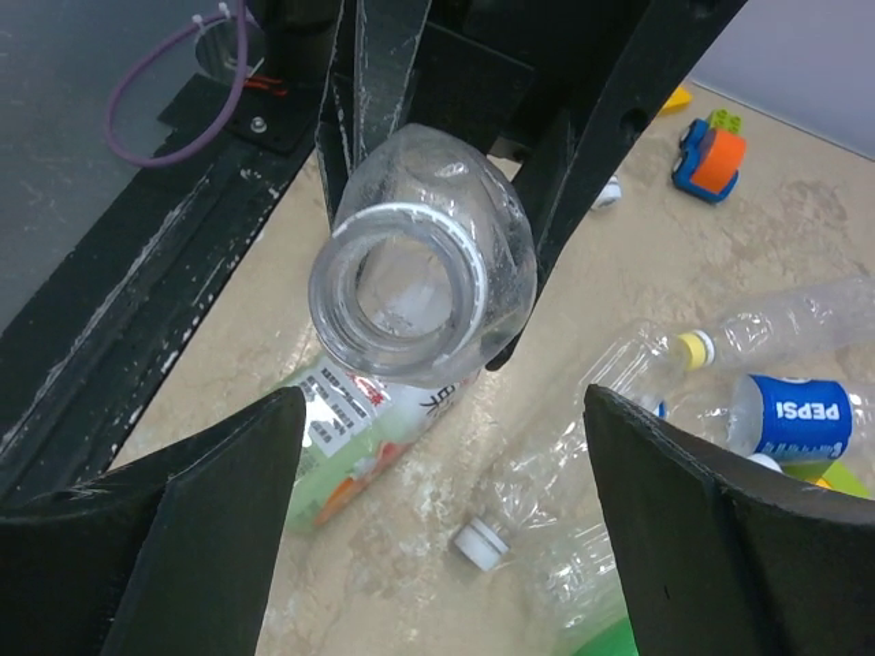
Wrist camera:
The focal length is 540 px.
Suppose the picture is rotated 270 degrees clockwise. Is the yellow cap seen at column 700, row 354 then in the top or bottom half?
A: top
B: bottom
A

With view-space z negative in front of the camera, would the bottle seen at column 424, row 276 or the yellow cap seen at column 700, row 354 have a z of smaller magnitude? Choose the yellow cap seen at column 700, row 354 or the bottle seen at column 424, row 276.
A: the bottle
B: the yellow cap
A

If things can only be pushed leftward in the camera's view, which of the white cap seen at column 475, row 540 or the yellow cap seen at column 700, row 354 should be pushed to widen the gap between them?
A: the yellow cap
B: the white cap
B

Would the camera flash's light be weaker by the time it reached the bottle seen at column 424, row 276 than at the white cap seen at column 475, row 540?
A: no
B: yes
A

